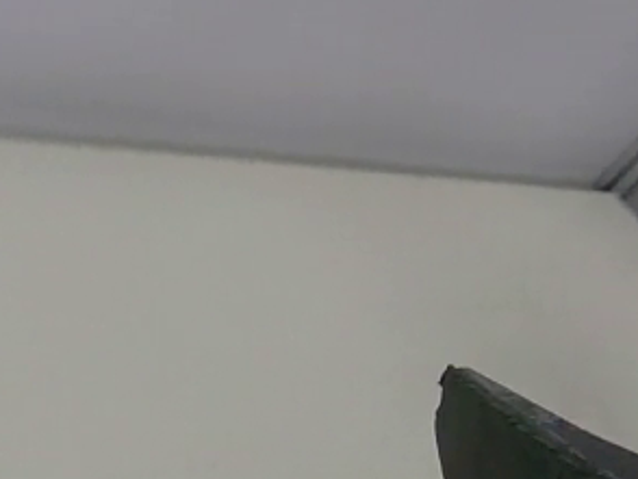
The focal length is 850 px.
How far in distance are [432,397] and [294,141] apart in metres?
0.258

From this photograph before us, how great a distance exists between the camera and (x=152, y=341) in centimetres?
47.8

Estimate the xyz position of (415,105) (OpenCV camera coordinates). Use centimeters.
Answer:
(8.0, -11.5, 75.9)

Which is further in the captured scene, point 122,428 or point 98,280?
point 98,280

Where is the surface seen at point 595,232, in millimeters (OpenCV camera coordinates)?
(265, -5, 881)

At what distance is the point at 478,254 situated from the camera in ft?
2.418

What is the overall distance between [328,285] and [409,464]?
0.145 m

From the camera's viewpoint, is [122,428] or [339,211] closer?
[122,428]

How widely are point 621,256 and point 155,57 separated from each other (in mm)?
509

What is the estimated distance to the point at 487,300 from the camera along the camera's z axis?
690 mm

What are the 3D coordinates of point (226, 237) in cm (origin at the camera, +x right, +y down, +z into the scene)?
(-6.4, -0.1, 58.5)

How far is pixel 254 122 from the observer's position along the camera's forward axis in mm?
682

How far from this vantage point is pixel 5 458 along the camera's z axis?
377 millimetres

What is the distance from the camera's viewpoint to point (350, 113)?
72.9 cm

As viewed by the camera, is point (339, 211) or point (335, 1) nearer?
point (335, 1)

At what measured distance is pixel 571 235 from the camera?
850 millimetres

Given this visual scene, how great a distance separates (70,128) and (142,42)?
8.2cm

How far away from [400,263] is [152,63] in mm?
239

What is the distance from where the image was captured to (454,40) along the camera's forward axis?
721 millimetres

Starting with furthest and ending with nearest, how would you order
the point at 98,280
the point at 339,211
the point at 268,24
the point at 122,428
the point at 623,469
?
1. the point at 339,211
2. the point at 268,24
3. the point at 98,280
4. the point at 122,428
5. the point at 623,469

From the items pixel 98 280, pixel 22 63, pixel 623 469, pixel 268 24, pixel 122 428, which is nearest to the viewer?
pixel 623 469

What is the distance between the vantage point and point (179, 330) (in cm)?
49.6

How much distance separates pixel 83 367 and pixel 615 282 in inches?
21.54
